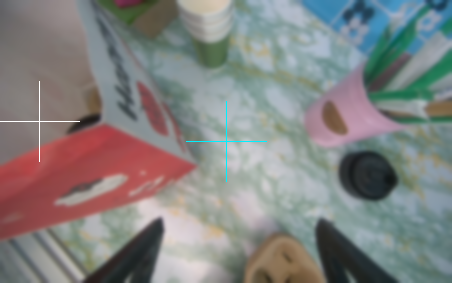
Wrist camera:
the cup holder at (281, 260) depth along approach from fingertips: 3.7 inches.
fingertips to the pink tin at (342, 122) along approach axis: 6.9 inches.
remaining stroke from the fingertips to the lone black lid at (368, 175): 7.1 inches.
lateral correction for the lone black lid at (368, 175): Right.
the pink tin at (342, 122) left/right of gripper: Right.
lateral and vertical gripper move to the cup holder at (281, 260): Right by 3.1 inches, then down by 8.2 inches.
